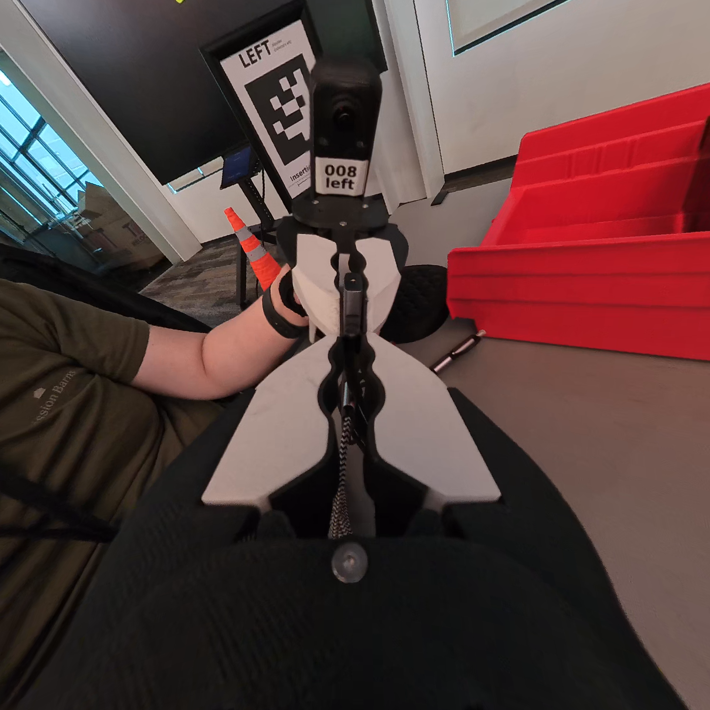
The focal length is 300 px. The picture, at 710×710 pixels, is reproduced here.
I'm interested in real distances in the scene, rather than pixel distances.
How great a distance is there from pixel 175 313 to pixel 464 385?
0.68 meters

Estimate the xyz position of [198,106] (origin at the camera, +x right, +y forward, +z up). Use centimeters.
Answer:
(-73.8, 140.6, 117.4)

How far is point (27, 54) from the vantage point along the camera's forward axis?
9.421 feet

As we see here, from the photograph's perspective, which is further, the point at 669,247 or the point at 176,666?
the point at 669,247

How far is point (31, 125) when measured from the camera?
3.73m

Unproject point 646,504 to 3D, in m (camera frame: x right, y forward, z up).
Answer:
(0.159, 0.162, -0.081)

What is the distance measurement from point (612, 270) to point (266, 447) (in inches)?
8.26

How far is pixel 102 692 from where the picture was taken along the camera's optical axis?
0.04 metres

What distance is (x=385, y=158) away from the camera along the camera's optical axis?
235.5 centimetres

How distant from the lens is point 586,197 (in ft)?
1.01

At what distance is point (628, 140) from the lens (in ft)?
0.88

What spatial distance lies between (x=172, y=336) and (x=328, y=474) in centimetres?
39.6

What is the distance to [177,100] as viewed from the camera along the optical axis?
4.703 ft

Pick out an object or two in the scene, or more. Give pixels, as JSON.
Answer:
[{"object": "braided usb-c cable", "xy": [344, 442]}]

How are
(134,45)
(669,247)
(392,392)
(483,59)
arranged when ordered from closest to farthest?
(392,392)
(669,247)
(134,45)
(483,59)

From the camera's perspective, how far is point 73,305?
1.130ft

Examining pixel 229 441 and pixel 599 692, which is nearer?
pixel 599 692

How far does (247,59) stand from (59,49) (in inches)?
72.42
